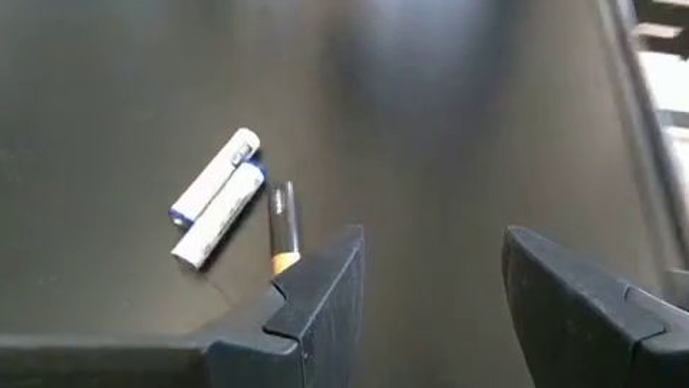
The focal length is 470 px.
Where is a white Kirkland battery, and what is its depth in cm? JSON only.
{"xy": [195, 245], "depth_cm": 14.9}
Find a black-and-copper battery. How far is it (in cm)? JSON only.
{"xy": [282, 200], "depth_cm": 16.6}
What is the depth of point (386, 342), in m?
0.15
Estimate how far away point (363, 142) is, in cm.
19.4
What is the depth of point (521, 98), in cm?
22.0
